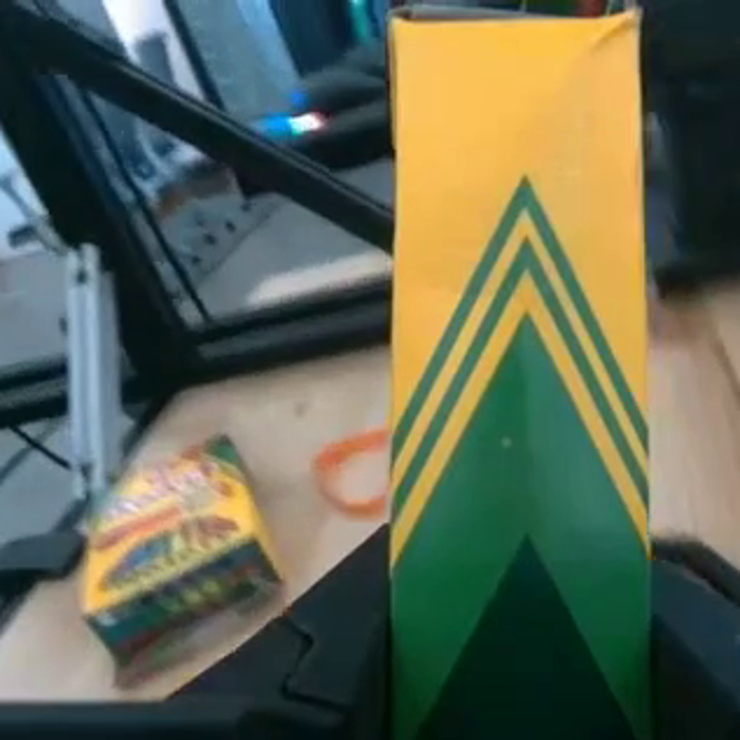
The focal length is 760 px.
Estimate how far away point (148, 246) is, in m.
0.473
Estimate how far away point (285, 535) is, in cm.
33.6
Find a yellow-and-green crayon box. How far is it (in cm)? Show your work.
Location: (178, 561)
Edge pixels: (83, 587), (259, 520)
Apparent size = √((259 - 83)² + (587 - 520)²) = 188 px
Physical size ≈ 7.5 cm
Distance = focal length × physical size / apparent size = 760 × 7.5 / 188 = 30.3 cm
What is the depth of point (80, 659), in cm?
30.7
